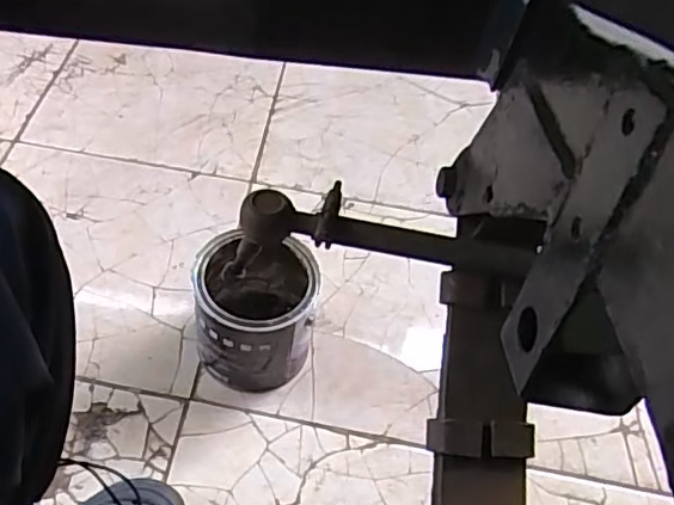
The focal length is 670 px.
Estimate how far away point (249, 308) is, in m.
0.775
